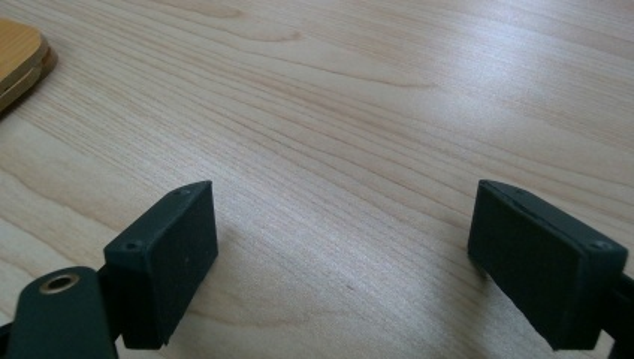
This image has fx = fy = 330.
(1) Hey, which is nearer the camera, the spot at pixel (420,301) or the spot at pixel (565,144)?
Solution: The spot at pixel (420,301).
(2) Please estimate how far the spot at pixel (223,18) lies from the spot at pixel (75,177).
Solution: 95 mm.
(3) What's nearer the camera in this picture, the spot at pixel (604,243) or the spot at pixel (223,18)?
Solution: The spot at pixel (604,243).
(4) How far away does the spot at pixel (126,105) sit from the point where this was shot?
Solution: 129 mm.
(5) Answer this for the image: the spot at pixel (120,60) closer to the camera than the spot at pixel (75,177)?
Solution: No.
